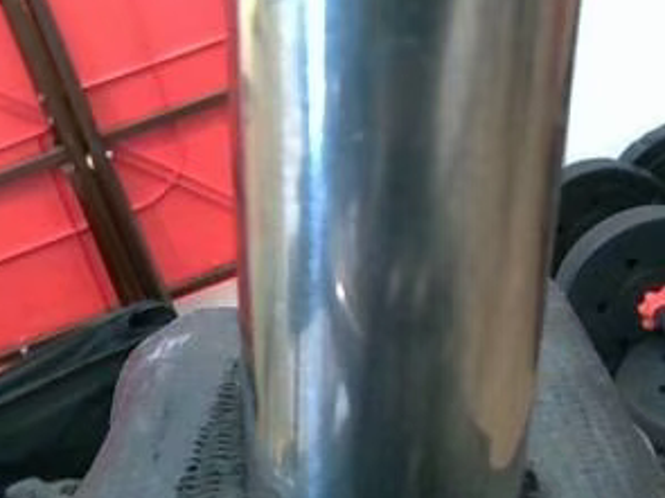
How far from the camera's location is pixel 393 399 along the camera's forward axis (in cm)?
6.0

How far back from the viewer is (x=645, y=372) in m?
1.02

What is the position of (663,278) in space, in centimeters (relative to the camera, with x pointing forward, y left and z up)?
(105.2, -36.1, -3.1)

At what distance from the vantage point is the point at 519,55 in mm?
54

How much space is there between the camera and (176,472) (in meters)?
0.07

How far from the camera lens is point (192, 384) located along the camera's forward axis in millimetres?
72

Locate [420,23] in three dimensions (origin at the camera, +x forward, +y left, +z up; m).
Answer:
(0.052, -0.005, 0.013)

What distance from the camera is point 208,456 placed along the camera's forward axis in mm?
67

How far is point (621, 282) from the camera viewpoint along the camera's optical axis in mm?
1047

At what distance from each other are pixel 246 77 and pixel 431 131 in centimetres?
1.2

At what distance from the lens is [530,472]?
70mm

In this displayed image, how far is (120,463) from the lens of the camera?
0.07m

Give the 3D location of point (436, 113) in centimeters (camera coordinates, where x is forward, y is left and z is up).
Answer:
(5.4, -0.6, 0.8)
